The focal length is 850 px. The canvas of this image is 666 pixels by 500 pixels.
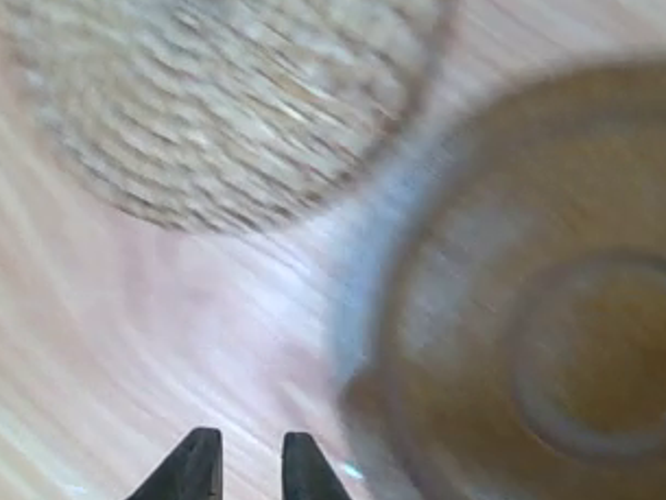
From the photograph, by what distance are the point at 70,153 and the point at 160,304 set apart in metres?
0.04

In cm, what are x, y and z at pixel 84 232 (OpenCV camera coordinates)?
(-6.2, -0.4, 20.9)

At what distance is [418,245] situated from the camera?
0.17 metres

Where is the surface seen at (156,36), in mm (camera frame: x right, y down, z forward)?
(-40, -48, 194)

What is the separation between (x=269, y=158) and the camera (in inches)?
7.30

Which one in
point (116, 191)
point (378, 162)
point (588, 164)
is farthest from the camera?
point (116, 191)

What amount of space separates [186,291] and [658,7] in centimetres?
11.4

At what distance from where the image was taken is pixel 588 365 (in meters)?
0.16

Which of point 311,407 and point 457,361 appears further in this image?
point 311,407

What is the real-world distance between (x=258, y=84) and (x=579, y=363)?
87 millimetres

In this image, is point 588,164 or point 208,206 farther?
point 208,206

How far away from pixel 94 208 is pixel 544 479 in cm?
12.2

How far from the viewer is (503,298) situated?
0.17 m

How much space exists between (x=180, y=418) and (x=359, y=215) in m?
0.07

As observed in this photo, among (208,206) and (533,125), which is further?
(208,206)

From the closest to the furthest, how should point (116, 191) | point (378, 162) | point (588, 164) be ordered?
point (588, 164)
point (378, 162)
point (116, 191)

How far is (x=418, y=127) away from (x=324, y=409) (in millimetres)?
65

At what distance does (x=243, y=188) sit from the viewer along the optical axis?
189 millimetres

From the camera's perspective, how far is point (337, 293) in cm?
18.6

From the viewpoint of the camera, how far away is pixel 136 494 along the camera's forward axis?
0.11m

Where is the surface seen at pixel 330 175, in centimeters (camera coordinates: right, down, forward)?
(-0.1, -1.5, 18.1)

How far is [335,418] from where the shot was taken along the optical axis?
189mm

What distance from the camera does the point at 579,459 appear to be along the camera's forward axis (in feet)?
0.53
